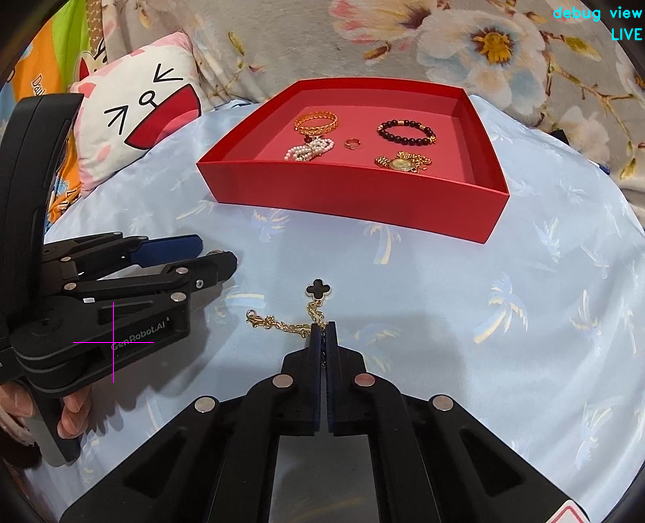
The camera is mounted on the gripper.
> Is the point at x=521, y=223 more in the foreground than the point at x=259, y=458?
No.
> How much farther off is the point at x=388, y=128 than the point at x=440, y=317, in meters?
0.134 m.
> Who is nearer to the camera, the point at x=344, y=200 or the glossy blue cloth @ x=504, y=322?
The glossy blue cloth @ x=504, y=322.
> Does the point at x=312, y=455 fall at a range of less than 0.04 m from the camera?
No.
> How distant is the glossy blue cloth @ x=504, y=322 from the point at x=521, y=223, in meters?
0.106 m.
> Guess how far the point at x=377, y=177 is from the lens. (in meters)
0.145 m.
